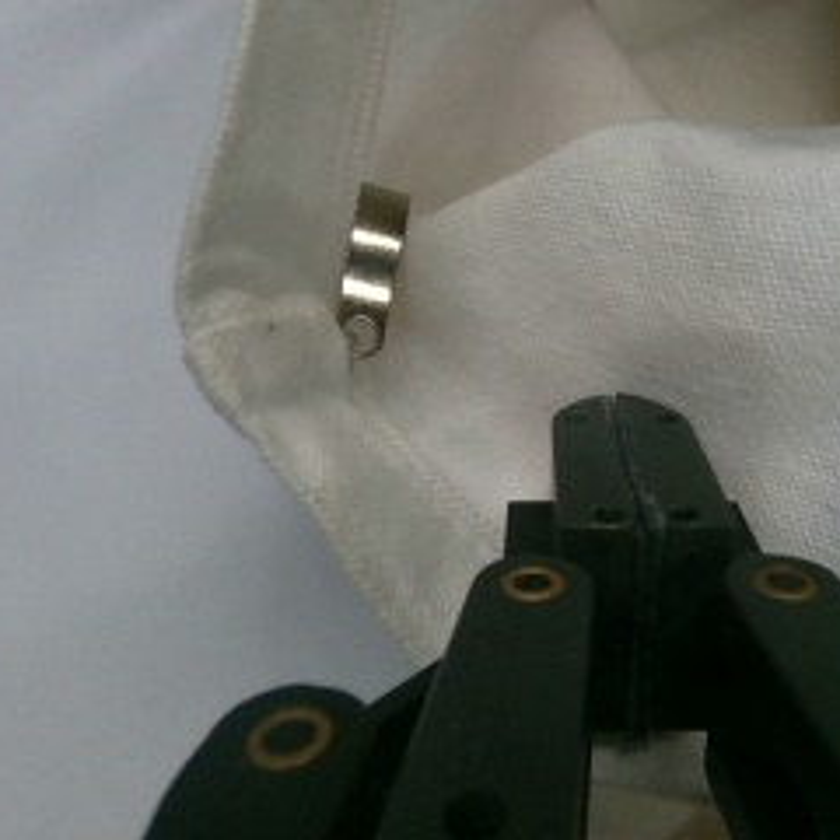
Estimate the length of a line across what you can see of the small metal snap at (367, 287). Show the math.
Real size ≈ 2.5 cm
Edge pixels: (354, 355), (387, 190)
Size in the image = √((387 - 354)² + (355 - 190)²) = 168 px
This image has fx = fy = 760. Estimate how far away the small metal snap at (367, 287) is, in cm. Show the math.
Distance = focal length × real size / size in the image = 760 × 2.5 / 168 = 11.3 cm
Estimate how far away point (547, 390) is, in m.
0.114
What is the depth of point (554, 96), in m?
0.128
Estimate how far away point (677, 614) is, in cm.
7.7
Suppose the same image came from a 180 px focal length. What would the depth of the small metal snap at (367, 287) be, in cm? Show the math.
Distance = focal length × real size / size in the image = 180 × 2.5 / 168 = 2.7 cm
